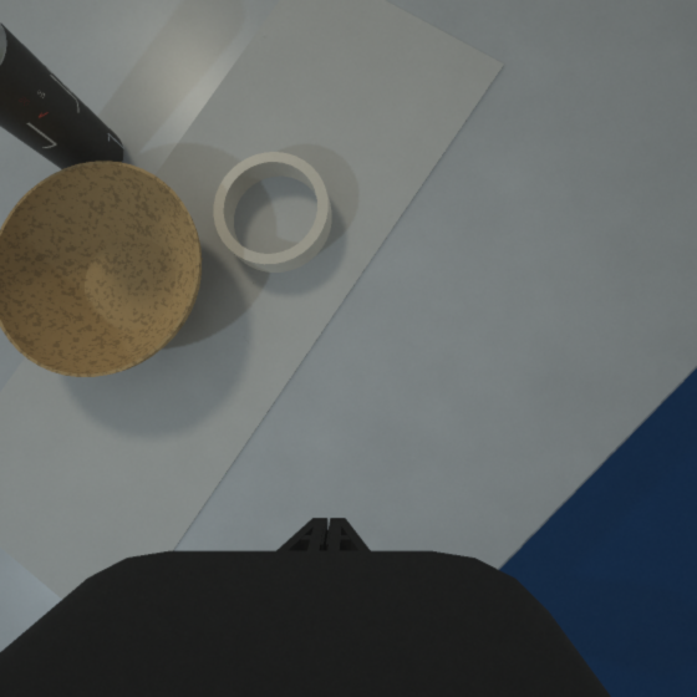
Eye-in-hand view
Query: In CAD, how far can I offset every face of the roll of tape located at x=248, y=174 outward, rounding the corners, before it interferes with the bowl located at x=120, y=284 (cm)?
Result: 1.8 cm.
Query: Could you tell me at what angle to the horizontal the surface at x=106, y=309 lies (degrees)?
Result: 0 deg.
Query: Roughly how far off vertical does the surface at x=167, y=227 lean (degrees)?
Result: 48 deg.
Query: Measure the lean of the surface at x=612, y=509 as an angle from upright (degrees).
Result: 90 deg.
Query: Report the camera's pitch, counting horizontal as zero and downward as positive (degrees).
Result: 82 deg.
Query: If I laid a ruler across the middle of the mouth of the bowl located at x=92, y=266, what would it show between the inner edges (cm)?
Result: 16.0 cm.
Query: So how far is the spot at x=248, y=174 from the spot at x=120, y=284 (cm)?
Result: 14.3 cm.
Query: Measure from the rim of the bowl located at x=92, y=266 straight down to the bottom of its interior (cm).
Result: 5.0 cm.
